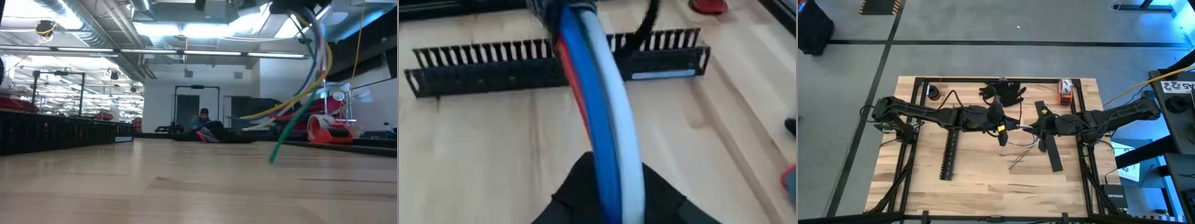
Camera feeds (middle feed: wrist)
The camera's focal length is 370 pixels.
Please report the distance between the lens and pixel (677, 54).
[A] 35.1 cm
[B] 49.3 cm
B
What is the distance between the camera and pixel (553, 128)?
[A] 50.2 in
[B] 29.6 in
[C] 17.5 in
C
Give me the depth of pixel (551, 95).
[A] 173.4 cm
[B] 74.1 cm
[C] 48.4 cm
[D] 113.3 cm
C
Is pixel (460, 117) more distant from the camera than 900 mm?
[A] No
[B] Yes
A
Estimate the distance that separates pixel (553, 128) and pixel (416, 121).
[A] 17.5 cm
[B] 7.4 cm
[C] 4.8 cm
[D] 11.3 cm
A
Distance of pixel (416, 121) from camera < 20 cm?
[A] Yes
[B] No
B
